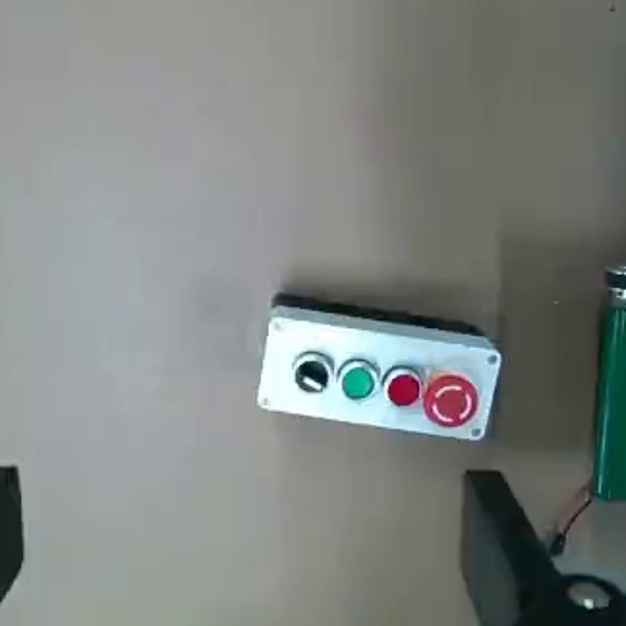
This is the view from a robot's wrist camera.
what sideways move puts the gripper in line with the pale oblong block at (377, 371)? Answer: right 2.6 in
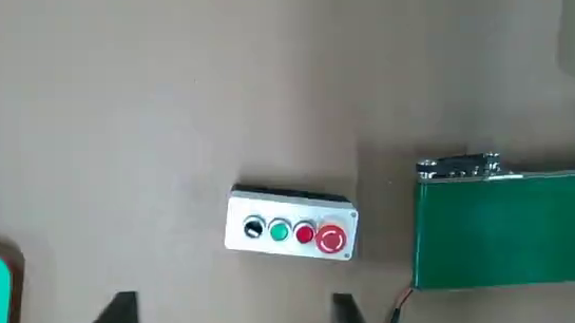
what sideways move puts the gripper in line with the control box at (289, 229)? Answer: right 1.6 in
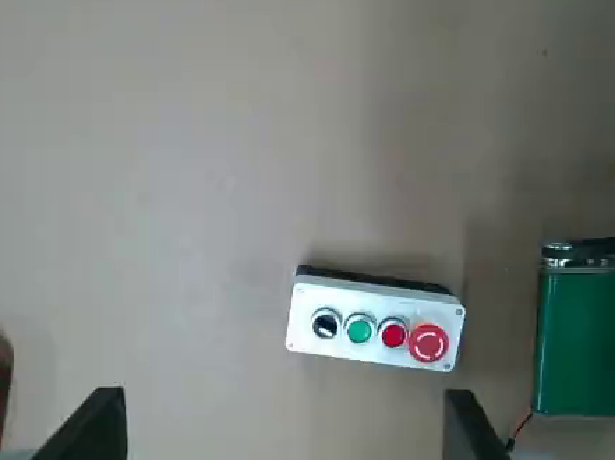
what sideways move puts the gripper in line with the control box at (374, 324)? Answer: right 2.3 in
